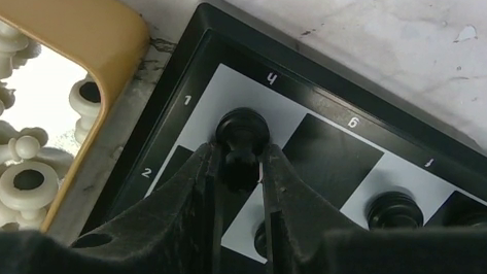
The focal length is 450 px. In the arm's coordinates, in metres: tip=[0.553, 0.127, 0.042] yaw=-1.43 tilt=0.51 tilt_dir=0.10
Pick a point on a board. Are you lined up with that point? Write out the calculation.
Board: pixel (366, 148)
Where the gripper would land: (242, 150)
Error right in the picture ≈ 0.042 m
Error up in the picture ≈ -0.002 m
Picture right, in the arm's axes = (cos(yaw), sin(yaw)) = (cos(-1.43), sin(-1.43)) = (0.140, -0.990)
Picture up, in the arm's axes = (-sin(yaw), cos(yaw)) = (0.990, 0.140)
Move = error right · picture right + error up · picture up = 0.042 · (0.140, -0.990) + (-0.002) · (0.990, 0.140) = (0.004, -0.042) m
Target = tip + move = (0.553, 0.127) + (0.004, -0.042) = (0.557, 0.085) m
Length of the move = √(0.004² + (-0.042)²) = 0.042 m
Lined up (within 0.02 m)? 0.042 ≥ 0.02, so no
